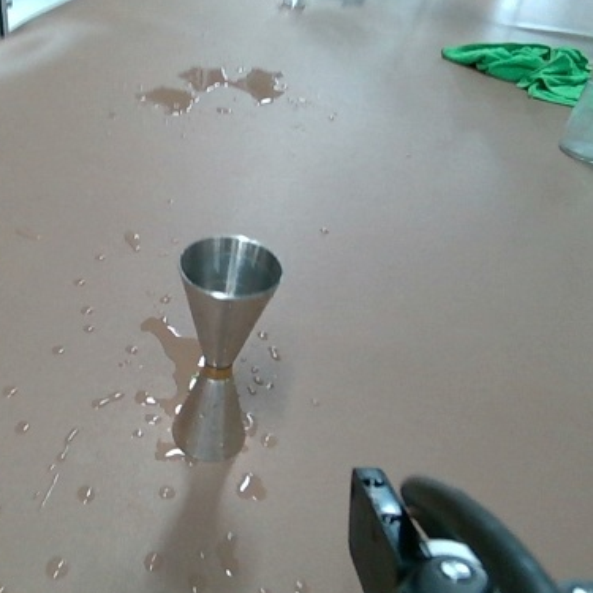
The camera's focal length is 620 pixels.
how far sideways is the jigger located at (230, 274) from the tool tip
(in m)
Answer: 0.020 m to the right
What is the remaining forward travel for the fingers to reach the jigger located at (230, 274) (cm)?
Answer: about 13.2 cm
